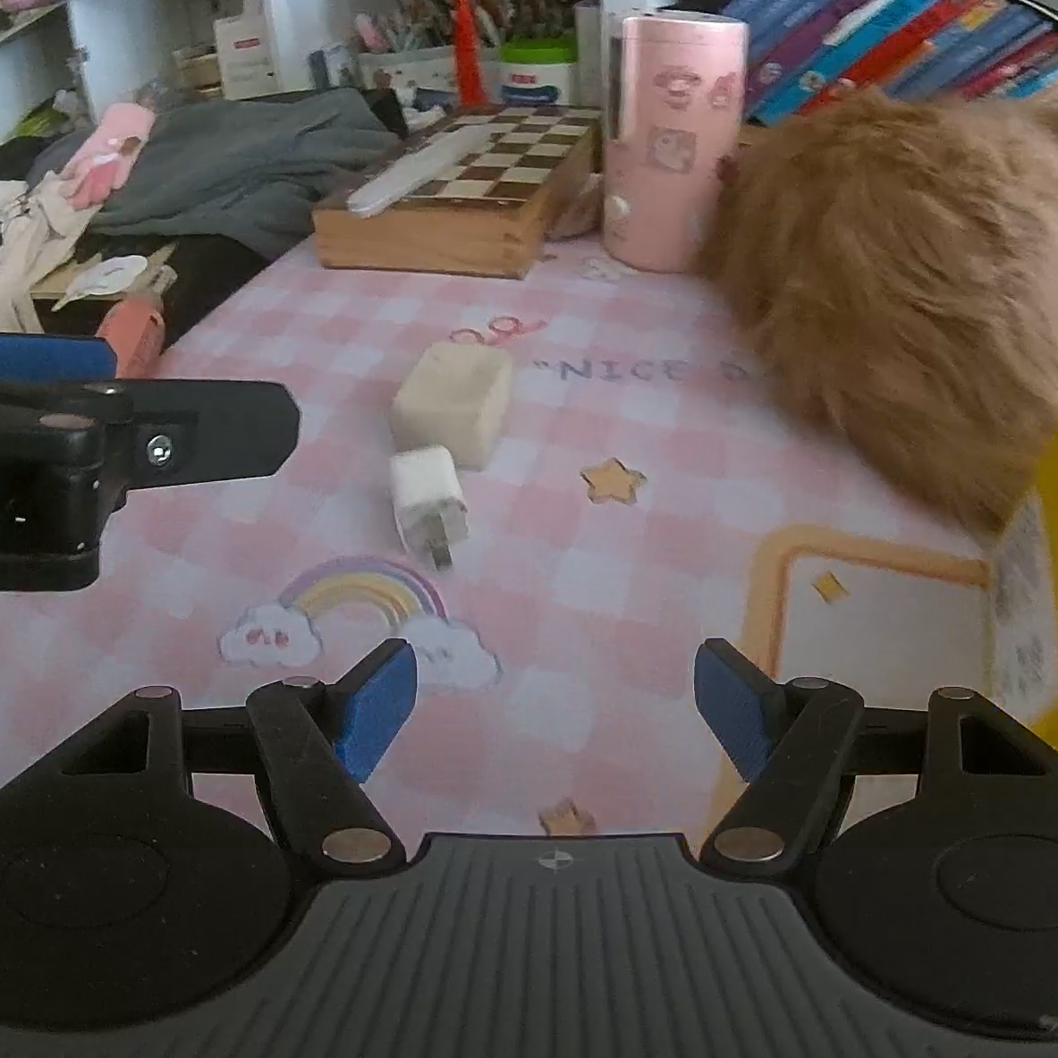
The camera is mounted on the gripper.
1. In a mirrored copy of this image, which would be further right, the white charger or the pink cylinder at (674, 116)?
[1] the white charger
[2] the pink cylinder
1
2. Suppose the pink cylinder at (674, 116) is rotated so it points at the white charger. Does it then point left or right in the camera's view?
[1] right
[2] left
2
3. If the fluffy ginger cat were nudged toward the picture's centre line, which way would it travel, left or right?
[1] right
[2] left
2
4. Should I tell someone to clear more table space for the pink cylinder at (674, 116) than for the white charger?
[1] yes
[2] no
1
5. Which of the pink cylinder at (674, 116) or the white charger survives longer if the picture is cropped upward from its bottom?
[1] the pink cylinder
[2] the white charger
1
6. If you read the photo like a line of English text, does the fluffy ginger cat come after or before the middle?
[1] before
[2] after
2
